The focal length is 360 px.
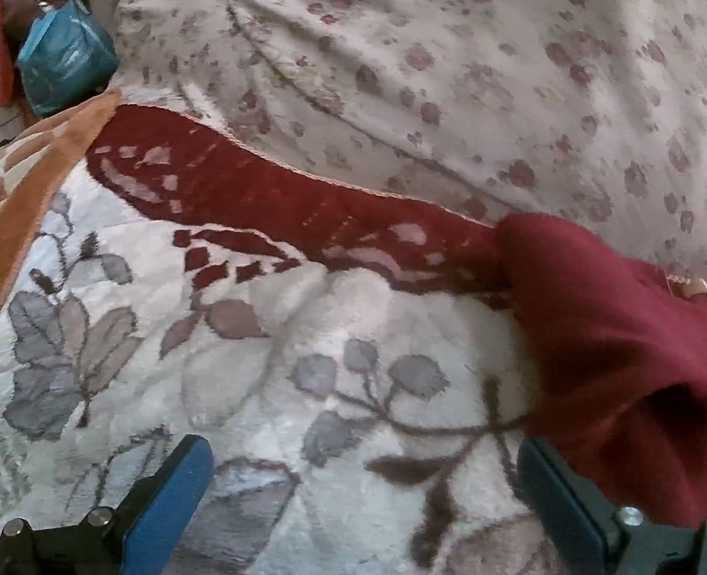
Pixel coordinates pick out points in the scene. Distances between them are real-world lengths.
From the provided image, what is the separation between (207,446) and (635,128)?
379 millimetres

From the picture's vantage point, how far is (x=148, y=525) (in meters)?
0.061

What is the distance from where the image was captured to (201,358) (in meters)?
0.192

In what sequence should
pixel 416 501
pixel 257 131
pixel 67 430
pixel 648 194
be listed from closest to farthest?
1. pixel 416 501
2. pixel 67 430
3. pixel 648 194
4. pixel 257 131

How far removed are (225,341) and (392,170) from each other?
0.219m

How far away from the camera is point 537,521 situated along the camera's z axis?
4.13 inches

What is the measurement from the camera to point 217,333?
209 millimetres

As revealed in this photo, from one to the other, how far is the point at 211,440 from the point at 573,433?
0.154 m

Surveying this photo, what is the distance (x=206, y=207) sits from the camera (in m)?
0.300

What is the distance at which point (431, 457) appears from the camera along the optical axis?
13.4 centimetres

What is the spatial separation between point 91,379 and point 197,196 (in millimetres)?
184

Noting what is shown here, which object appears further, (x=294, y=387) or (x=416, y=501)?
(x=294, y=387)

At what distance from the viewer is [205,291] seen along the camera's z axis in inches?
9.76

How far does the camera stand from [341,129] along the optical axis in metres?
0.326

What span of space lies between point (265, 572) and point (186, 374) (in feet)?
0.389

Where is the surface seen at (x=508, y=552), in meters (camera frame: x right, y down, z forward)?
(0.057, 0.096, 0.097)

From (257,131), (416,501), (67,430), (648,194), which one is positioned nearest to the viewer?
(416,501)

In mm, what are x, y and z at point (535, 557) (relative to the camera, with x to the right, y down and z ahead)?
(69, 99, 94)

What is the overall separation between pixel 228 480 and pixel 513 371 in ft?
0.463

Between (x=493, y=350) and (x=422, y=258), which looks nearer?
(x=493, y=350)

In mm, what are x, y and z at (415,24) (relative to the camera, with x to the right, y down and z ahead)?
(58, -267, 289)

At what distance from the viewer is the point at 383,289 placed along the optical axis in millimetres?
211
